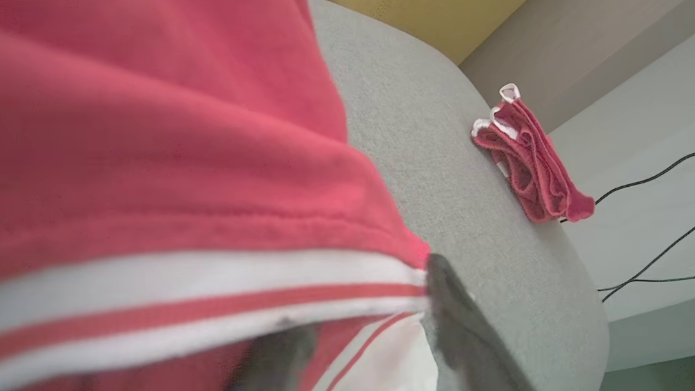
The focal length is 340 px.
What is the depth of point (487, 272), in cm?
25.3
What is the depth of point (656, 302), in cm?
74.8
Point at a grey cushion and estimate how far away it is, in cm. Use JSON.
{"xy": [415, 105], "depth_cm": 30.0}
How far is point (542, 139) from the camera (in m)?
0.316
